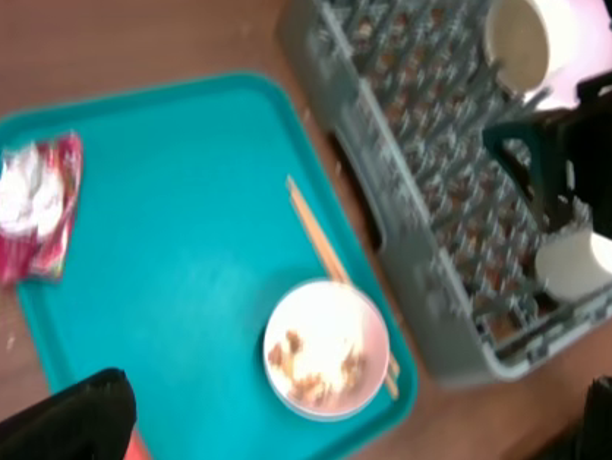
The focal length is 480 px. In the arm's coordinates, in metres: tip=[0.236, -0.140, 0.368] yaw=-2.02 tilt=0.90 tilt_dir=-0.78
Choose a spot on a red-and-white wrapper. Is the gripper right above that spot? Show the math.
Red-and-white wrapper: at (31, 197)
Where the gripper would land: (196, 409)
Error right in the picture ≈ -0.156 m
Error up in the picture ≈ 0.163 m
Picture right, in the arm's axes = (cos(yaw), sin(yaw)) = (cos(-2.02), sin(-2.02)) = (-0.434, -0.901)
Picture up, in the arm's axes = (-sin(yaw), cos(yaw)) = (0.901, -0.434)
Move = error right × picture right + error up × picture up = -0.156 × (-0.434, -0.901) + 0.163 × (0.901, -0.434) = (0.215, 0.070) m
Target = tip + move = (0.236, -0.140) + (0.215, 0.070) = (0.451, -0.070) m
Length of the move = √(0.215² + 0.070²) = 0.226 m
Lined up (within 0.02 m)? 0.226 ≥ 0.02, so no
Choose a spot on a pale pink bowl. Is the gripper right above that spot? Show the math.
Pale pink bowl: at (321, 299)
Where the gripper would land: (196, 409)
Error right in the picture ≈ 0.102 m
Error up in the picture ≈ 0.101 m
Picture right, in the arm's axes = (cos(yaw), sin(yaw)) = (cos(-2.02), sin(-2.02)) = (-0.434, -0.901)
Picture up, in the arm's axes = (-sin(yaw), cos(yaw)) = (0.901, -0.434)
Move = error right × picture right + error up × picture up = 0.102 × (-0.434, -0.901) + 0.101 × (0.901, -0.434) = (0.047, -0.136) m
Target = tip + move = (0.236, -0.140) + (0.047, -0.136) = (0.283, -0.276) m
Length of the move = √(0.047² + (-0.136)²) = 0.144 m
Lined up (within 0.02 m)? 0.144 ≥ 0.02, so no
